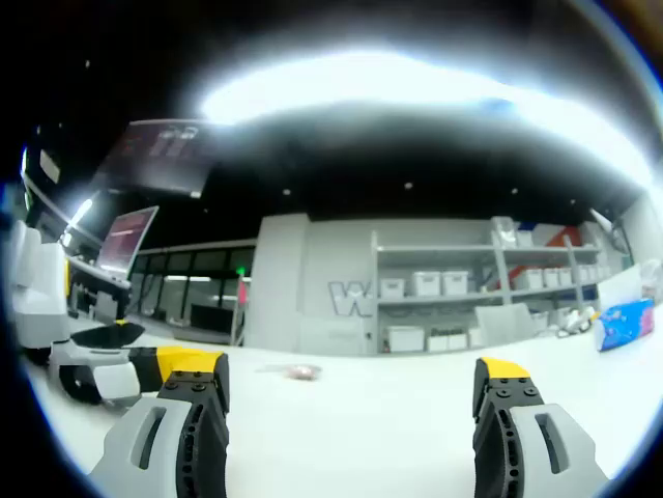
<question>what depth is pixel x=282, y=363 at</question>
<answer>0.58 m</answer>
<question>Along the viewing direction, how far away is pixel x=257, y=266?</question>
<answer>2.92 m</answer>
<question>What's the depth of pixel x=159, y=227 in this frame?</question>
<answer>3.21 m</answer>
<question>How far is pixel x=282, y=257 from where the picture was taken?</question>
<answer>2.93 m</answer>
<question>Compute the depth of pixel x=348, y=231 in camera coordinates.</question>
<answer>3.21 m</answer>
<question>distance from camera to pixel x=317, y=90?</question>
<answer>1.40 m</answer>
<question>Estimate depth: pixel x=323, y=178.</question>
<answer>2.51 m</answer>
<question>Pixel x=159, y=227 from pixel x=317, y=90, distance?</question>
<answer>4.06 m</answer>
